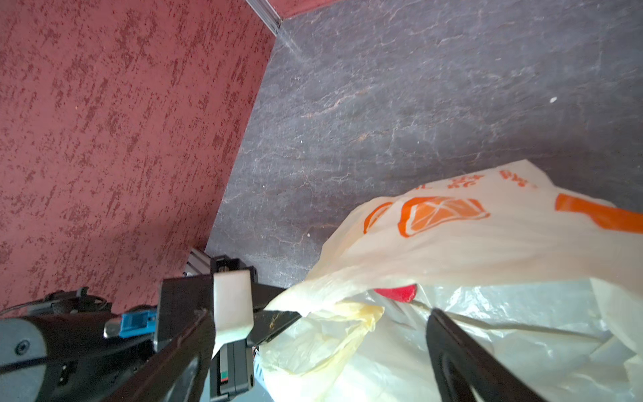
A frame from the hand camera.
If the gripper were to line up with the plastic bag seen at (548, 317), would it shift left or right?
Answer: Right.
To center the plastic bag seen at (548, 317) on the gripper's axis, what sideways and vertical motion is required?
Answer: Move the gripper 26.6 centimetres right and 14.6 centimetres down.
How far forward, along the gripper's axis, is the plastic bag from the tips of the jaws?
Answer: Around 10.7 centimetres to go.
